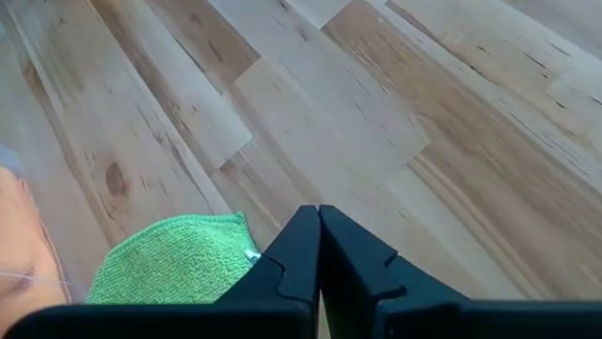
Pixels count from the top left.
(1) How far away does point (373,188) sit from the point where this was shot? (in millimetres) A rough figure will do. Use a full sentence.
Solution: From the viewpoint of this photo, point (373,188) is 242 millimeters away.
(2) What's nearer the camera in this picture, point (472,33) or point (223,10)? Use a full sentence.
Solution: From the camera's viewpoint, the closer of point (472,33) and point (223,10) is point (472,33).
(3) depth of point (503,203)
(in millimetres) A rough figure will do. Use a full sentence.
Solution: The distance between the lens and point (503,203) is 217 millimeters.
